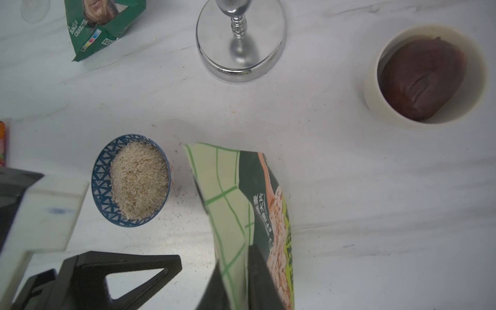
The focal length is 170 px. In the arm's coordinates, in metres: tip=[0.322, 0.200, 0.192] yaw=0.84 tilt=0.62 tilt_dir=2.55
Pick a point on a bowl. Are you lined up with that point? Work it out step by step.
Bowl: at (132, 179)
Where the gripper would land if it went straight down: (242, 254)
Gap right in the image ≈ -0.160 m
Gap up in the image ≈ 0.039 m
Image right, in the arm's axes = (cos(yaw), sin(yaw)) = (cos(0.84), sin(0.84)) = (0.667, 0.745)
Image up, in the arm's axes = (-sin(yaw), cos(yaw)) = (-0.745, 0.667)
Move = gap right × image right + gap up × image up = -0.160 × (0.667, 0.745) + 0.039 × (-0.745, 0.667) = (-0.136, -0.093) m
Goal = tip + move = (0.322, 0.200) + (-0.136, -0.093) = (0.186, 0.107) m
Length of the move = √((-0.136)² + (-0.093)²) = 0.165 m
Lined up (within 0.02 m)? 0.165 ≥ 0.02, so no
